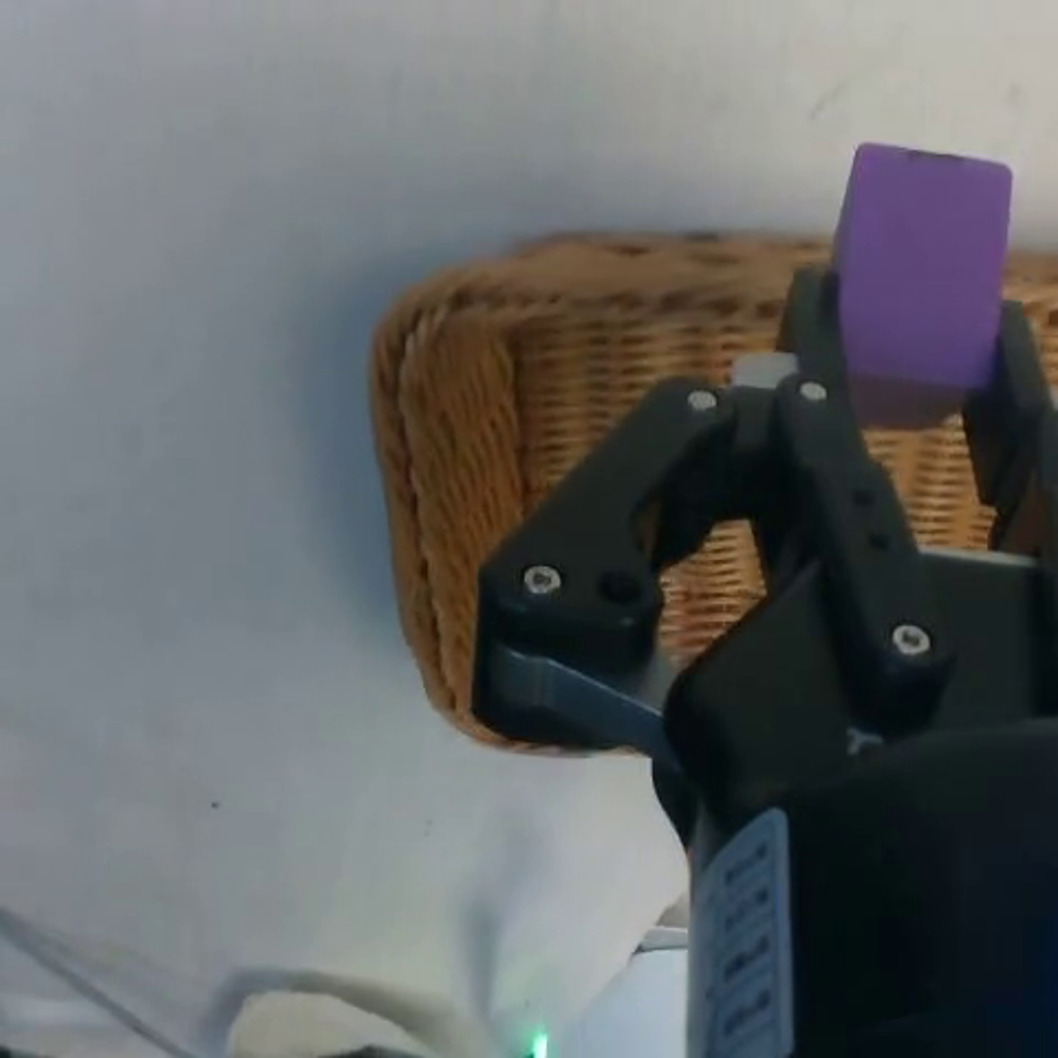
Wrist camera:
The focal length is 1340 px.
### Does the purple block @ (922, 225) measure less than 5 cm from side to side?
Yes

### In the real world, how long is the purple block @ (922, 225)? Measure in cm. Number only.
4.3

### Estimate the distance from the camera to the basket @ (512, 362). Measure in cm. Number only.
40.2

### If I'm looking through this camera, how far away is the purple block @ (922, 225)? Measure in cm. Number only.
21.3

